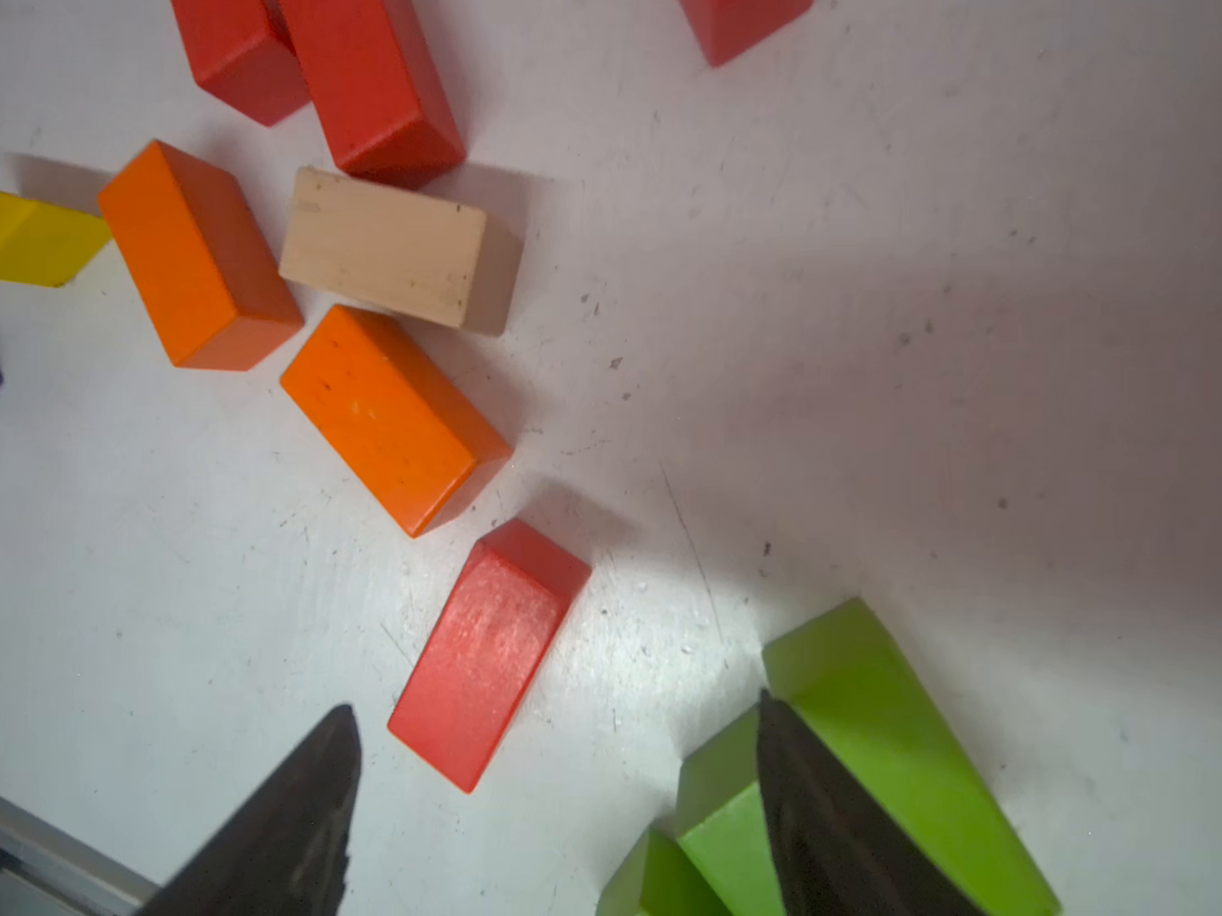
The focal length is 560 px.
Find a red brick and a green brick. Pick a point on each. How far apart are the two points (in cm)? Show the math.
Red brick: pixel (521, 580), depth ≈ 14.6 cm
Green brick: pixel (654, 886), depth ≈ 14.9 cm
Difference across the image ≈ 8.4 cm
Depth difference = 14.9 - 14.6 = 0.3 cm
Total distance = √(difference across the image² + depth difference²) = √(8.4² + 0.3²) = 8.4 cm
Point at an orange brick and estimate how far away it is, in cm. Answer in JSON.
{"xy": [221, 306], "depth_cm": 16.6}
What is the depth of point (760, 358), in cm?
15.6
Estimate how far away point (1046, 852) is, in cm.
14.5
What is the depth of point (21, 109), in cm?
22.0
